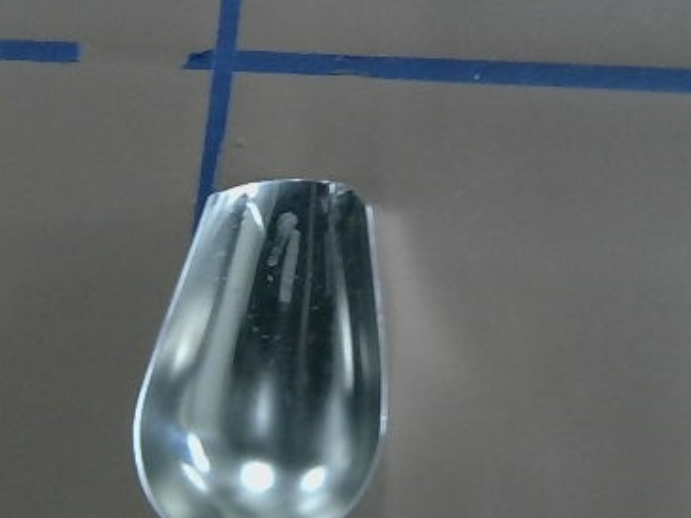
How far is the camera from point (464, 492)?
0.353 m

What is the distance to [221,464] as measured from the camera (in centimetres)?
35.3

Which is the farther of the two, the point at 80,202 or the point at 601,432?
the point at 80,202

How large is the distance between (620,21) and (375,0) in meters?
0.104

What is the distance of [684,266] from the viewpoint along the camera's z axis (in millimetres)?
335

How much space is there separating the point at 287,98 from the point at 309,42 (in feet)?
0.088

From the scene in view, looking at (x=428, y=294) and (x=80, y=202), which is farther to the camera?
(x=80, y=202)

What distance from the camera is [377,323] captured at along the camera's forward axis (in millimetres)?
358

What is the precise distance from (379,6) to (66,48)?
15.0 centimetres

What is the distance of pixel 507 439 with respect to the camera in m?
0.350

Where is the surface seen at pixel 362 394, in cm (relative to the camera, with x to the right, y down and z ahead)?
(0.7, 5.4, 35.4)

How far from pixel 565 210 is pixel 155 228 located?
0.181 metres

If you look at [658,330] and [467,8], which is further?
[467,8]

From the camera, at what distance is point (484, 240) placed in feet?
1.168

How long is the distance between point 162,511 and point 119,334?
0.085 metres

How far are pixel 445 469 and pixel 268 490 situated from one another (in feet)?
0.233

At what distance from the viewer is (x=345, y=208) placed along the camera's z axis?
360mm

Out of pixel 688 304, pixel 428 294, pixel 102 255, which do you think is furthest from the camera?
pixel 102 255

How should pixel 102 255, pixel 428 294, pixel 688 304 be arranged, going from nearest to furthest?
pixel 688 304 < pixel 428 294 < pixel 102 255

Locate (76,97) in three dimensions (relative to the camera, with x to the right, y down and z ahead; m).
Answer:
(-0.125, -0.075, 0.409)

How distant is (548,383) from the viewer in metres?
0.347

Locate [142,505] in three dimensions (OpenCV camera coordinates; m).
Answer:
(-0.087, 0.106, 0.389)

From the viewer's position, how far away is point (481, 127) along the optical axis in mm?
358
